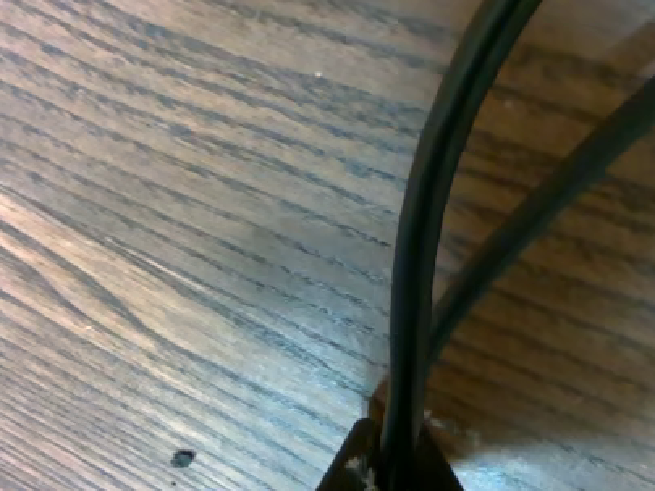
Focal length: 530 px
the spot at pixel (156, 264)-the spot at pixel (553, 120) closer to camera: spot at pixel (553, 120)
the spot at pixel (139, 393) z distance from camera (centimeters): 11.2
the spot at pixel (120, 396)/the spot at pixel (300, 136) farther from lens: spot at pixel (120, 396)
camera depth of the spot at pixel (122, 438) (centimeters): 11.9
